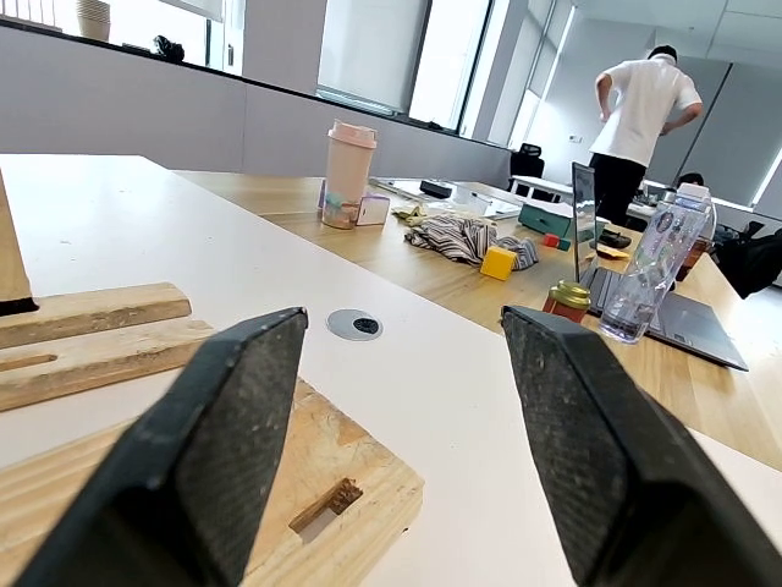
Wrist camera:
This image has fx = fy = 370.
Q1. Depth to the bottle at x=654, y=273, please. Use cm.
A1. 50.7 cm

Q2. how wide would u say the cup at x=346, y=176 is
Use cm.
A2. 7.4 cm

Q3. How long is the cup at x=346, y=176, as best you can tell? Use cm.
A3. 18.4 cm

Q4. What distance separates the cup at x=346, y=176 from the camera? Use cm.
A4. 68.2 cm

